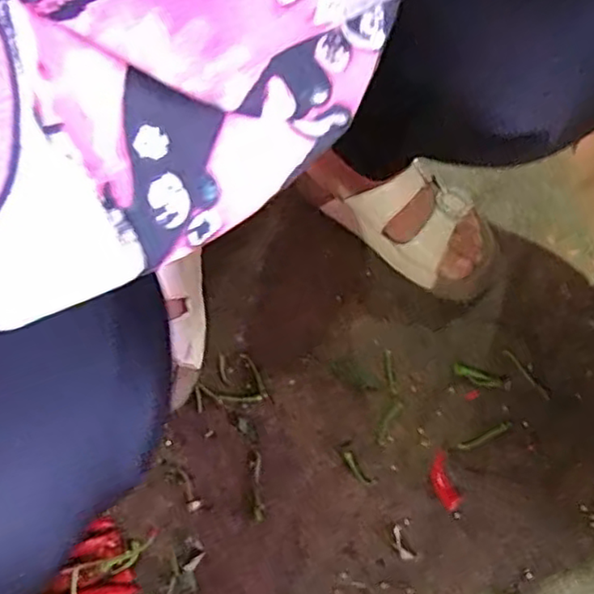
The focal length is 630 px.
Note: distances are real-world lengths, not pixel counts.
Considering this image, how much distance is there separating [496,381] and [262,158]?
0.378 meters

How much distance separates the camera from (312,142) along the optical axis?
319 millimetres

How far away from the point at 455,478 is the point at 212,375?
261mm

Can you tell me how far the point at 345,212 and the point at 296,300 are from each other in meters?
0.112

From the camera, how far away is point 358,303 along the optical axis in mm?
676

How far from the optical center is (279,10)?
0.712 feet

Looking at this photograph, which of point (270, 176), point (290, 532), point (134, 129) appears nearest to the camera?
point (134, 129)

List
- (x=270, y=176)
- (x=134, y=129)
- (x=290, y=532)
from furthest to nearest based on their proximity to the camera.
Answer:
(x=290, y=532) > (x=270, y=176) > (x=134, y=129)

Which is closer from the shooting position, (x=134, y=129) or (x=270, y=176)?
(x=134, y=129)

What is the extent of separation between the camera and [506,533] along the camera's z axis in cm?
51.3

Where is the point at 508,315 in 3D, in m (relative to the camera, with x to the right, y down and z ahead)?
(0.222, 0.020, 0.629)

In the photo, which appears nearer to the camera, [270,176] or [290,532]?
[270,176]

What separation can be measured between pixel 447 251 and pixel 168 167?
1.341ft

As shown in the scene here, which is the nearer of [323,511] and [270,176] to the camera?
[270,176]

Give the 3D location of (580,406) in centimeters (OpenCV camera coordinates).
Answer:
(27.4, 10.7, 56.2)

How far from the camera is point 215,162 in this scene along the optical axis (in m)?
0.295

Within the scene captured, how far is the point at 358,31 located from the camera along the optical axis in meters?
0.308

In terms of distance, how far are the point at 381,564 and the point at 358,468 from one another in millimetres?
89

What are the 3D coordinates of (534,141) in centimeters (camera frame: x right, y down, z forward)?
(13.9, -9.1, 35.5)

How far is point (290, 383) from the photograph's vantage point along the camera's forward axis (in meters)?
0.634

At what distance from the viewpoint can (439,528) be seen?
1.728 feet

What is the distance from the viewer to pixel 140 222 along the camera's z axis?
0.273 m

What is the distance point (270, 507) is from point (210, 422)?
0.345 feet
